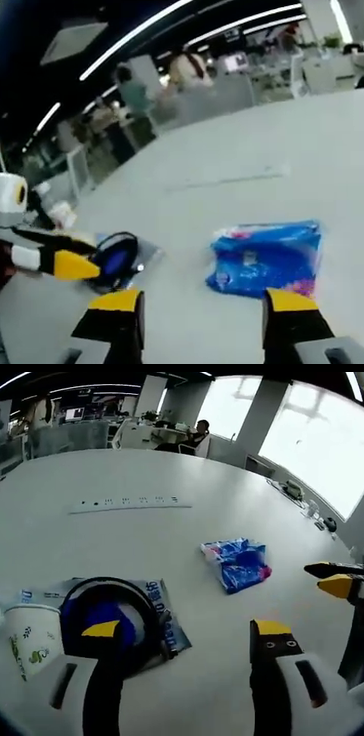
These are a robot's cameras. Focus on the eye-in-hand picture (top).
Q1. Estimate depth: pixel <28, 171>.
Options: 6222mm | 4155mm | 9315mm | 2775mm
A1. 4155mm

Q2. If you measured from the camera, how much farther would the tissue pack at pixel <267, 257> be than pixel <288, 297>?
Options: 75mm | 140mm
A2. 140mm

Q3. What is the depth value of pixel <185, 359>?
Options: 165mm | 247mm | 369mm
A3. 165mm

Q4. Pixel <214, 317> is how far from the camera?
Options: 105mm | 199mm
A4. 199mm

